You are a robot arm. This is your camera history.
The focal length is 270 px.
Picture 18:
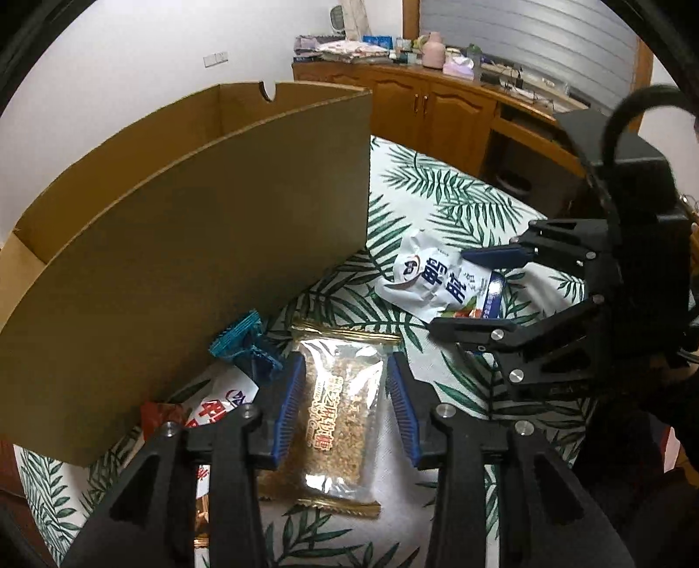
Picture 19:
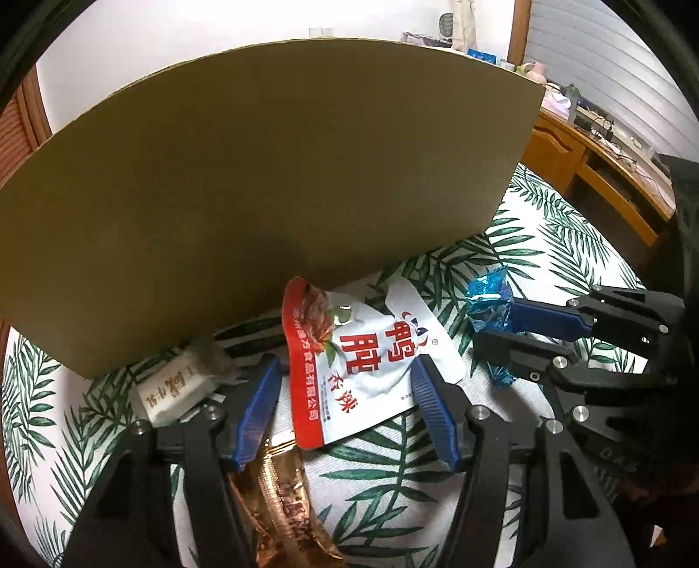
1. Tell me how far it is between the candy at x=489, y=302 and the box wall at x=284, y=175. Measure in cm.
10.9
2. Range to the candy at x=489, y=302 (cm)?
12.0
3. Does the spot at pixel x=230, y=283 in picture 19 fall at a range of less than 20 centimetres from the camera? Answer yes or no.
Yes.
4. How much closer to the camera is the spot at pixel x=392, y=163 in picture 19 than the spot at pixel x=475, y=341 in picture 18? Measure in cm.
3.8
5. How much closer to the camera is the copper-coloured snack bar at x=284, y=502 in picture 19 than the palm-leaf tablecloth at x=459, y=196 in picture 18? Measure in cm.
18.2
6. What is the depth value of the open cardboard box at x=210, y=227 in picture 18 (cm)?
9.9
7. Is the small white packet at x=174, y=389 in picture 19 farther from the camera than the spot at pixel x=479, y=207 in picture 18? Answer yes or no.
No.
